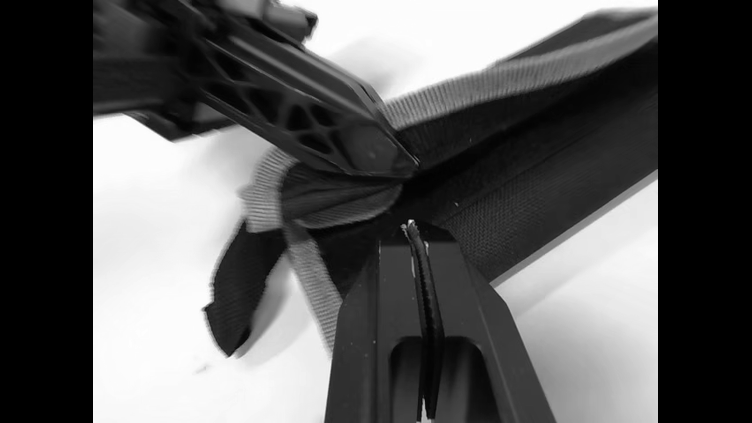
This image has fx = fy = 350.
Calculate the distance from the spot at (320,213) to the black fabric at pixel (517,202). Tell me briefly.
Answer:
It's about 7 cm.
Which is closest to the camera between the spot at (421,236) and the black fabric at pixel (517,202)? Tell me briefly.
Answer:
It looks like the spot at (421,236) is nearer.
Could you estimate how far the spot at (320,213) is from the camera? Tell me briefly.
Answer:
13 cm or so.
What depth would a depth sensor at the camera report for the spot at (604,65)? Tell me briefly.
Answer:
It's about 11 cm away.
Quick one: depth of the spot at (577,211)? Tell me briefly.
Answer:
It's 12 cm away.
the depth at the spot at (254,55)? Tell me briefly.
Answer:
The depth is 10 cm.
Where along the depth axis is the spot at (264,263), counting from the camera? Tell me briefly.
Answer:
Roughly 13 cm.
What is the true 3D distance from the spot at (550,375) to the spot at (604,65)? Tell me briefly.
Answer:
About 10 cm apart.
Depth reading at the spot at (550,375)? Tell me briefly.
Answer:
Somewhere near 11 cm.
